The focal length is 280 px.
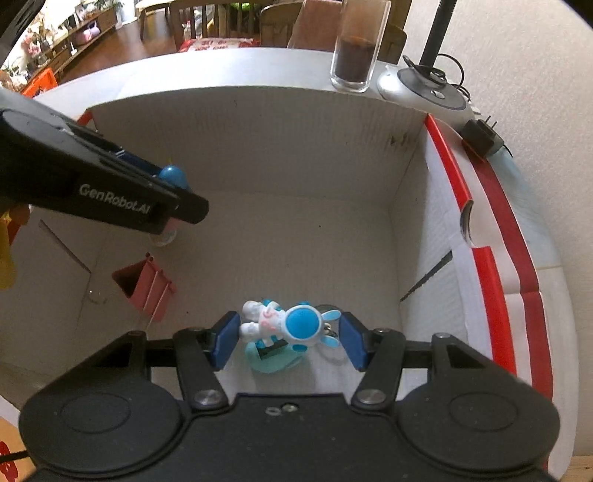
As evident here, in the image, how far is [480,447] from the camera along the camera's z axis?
0.034 m

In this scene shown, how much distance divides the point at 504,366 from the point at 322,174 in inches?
7.73

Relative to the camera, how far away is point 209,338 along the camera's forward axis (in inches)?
3.76

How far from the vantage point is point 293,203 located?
0.248 metres

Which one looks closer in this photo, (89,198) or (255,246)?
(89,198)

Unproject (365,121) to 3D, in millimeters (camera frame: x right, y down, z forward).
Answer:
(55, -98, 183)

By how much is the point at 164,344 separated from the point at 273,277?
132 millimetres

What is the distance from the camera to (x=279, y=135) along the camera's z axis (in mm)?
200

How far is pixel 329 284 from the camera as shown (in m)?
0.213

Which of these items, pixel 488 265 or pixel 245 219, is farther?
pixel 245 219

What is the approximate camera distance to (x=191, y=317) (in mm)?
192

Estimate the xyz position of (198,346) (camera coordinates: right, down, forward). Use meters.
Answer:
(-0.030, 0.030, 0.081)

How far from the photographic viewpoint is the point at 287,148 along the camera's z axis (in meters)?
0.210

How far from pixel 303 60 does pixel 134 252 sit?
419 mm

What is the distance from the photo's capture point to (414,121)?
0.175 metres

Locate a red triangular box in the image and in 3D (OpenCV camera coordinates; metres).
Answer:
(145,284), at (-0.093, 0.019, 0.158)

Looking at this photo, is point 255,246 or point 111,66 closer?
point 255,246

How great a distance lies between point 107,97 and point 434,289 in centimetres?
53.3
